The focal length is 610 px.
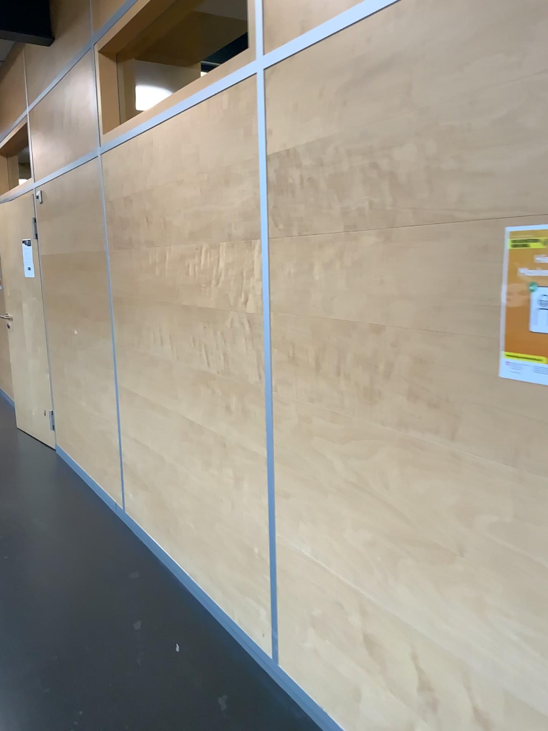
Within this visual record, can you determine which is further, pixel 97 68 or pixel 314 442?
pixel 97 68

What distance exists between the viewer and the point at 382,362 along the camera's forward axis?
1532 millimetres

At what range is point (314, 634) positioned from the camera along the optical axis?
1940mm

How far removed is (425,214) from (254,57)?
3.14 feet

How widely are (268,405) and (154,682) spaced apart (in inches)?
42.4

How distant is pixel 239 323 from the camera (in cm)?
214

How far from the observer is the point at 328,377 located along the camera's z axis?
1737 millimetres

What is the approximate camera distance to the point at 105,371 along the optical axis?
143 inches

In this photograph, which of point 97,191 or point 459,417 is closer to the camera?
point 459,417

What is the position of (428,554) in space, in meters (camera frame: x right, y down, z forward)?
(0.37, 0.47, 1.46)

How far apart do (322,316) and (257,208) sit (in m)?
0.48

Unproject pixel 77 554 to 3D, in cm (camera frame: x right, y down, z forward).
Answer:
(-101, 101, 312)

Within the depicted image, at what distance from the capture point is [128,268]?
3.10 metres

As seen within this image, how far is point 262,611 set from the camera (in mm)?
2221

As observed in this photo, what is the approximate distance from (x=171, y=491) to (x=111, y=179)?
1657 millimetres

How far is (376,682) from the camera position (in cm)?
167

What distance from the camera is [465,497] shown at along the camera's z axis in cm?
134

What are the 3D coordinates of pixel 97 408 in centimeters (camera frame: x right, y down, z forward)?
(-112, 32, 385)

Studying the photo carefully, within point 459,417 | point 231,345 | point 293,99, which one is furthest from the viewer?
point 231,345

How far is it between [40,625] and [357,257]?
2.03 meters

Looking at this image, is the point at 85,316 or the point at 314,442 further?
the point at 85,316

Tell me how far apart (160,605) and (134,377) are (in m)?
1.15

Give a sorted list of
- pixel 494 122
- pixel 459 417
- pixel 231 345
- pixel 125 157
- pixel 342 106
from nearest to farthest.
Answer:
pixel 494 122 → pixel 459 417 → pixel 342 106 → pixel 231 345 → pixel 125 157
